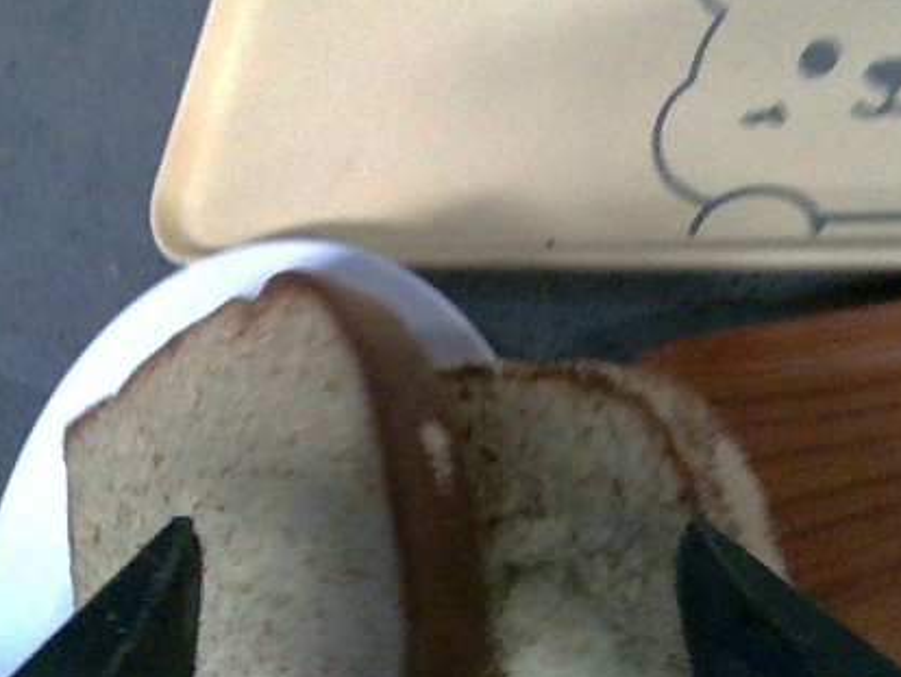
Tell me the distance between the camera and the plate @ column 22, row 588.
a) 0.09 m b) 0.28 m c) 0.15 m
b
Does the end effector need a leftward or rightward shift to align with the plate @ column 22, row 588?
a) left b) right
a
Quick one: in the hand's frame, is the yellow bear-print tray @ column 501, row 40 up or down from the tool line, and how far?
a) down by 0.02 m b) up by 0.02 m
b
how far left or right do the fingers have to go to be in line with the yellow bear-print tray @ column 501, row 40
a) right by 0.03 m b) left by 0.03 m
a
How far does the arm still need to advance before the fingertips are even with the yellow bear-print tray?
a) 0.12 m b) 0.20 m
b
